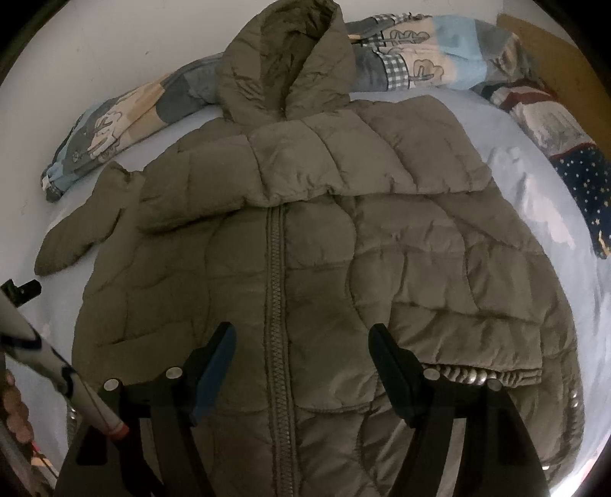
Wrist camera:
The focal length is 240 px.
camera-to-spot at pixel <343, 427> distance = 0.113 metres
distance camera to the spot at pixel <220, 413> = 0.127 metres
closer to viewer the spot at pixel <419, 155> vs the spot at pixel <367, 319> = the spot at pixel <367, 319>
